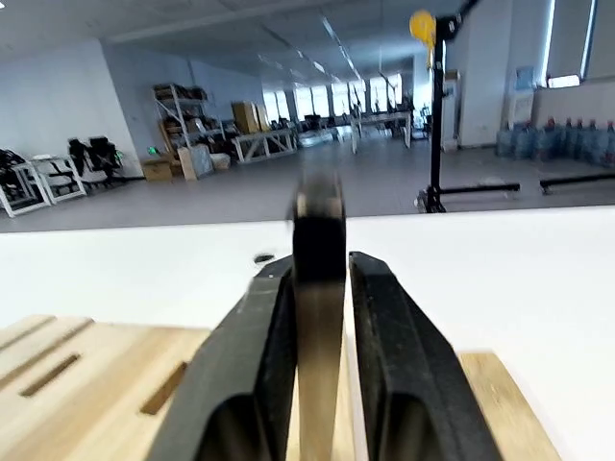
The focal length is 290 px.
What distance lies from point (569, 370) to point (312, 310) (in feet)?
0.609

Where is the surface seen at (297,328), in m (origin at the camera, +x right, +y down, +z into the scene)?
(-0.006, 0.024, 0.081)

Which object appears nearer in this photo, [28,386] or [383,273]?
[383,273]

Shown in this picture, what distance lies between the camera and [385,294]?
7.1 cm

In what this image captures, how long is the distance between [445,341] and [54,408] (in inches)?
8.20

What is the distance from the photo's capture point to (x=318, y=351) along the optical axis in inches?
3.31

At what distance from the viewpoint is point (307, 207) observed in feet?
0.239

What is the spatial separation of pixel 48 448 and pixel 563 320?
12.50 inches

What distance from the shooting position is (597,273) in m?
0.255

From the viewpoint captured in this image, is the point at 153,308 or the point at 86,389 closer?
the point at 86,389

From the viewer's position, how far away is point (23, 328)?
0.246 meters

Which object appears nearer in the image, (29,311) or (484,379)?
(484,379)

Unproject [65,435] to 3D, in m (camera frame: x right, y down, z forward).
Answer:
(-0.124, 0.094, 0.141)

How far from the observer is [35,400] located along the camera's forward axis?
0.165 m

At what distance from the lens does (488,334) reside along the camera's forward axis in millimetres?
207

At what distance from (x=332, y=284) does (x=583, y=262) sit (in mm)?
312

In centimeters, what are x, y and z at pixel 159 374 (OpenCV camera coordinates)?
(-9.2, 7.6, 17.1)

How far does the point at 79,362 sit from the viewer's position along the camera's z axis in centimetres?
19.4

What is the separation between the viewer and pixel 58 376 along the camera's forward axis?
0.187 meters

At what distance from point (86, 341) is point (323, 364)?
0.721 feet

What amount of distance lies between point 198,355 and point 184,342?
154 mm

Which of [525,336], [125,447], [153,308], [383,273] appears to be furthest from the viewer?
[153,308]

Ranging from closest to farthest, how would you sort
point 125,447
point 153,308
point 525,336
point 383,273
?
point 383,273, point 125,447, point 525,336, point 153,308
